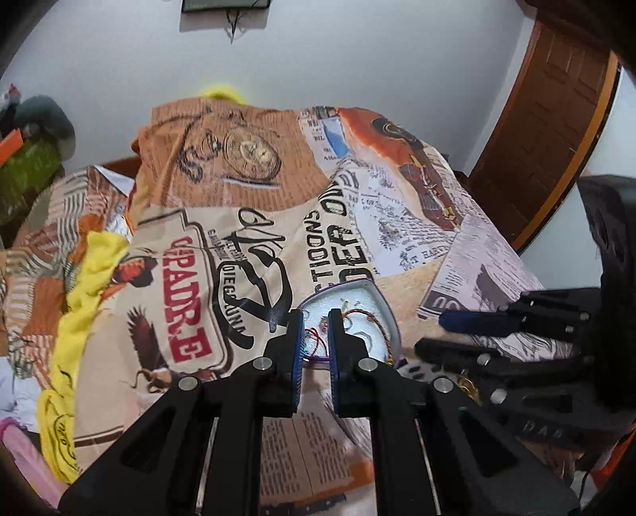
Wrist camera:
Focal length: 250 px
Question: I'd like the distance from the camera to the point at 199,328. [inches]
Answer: 7.5 in

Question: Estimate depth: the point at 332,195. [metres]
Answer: 0.335 m

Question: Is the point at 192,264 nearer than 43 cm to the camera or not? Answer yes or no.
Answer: yes

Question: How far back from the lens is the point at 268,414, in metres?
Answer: 0.065 m

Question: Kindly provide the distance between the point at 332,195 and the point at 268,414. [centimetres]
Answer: 30.4 cm

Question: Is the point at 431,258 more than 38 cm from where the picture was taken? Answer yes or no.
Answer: no

